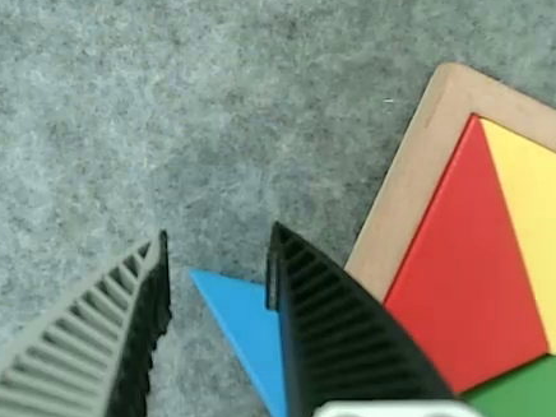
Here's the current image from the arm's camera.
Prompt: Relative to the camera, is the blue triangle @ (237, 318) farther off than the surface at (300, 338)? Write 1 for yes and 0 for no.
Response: 1

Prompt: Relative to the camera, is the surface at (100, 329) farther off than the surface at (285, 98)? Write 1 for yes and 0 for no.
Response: 0

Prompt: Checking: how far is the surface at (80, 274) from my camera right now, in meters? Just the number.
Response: 0.143

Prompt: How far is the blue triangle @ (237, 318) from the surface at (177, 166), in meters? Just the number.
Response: 0.041

